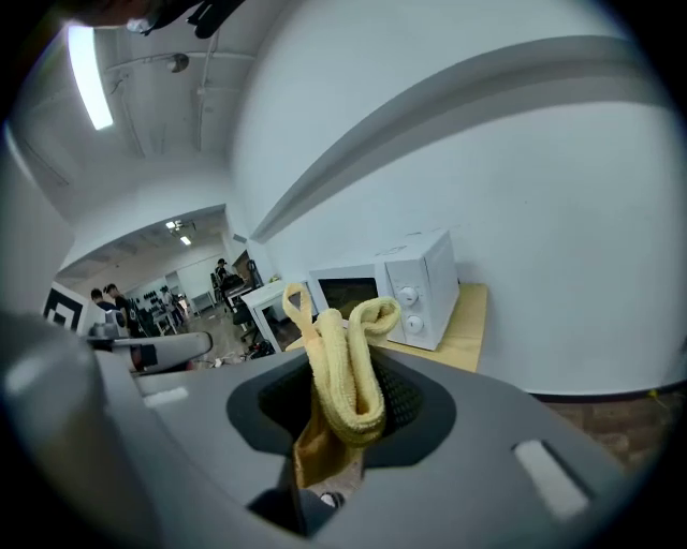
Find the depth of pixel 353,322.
About 8.9 centimetres from the camera.
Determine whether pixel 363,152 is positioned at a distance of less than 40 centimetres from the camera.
No.
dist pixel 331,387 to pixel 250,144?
194.9 centimetres
